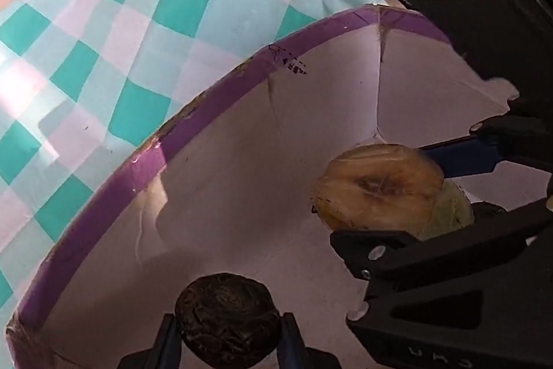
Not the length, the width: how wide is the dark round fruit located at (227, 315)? 1.3 in.
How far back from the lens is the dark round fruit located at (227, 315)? 4.3 in.
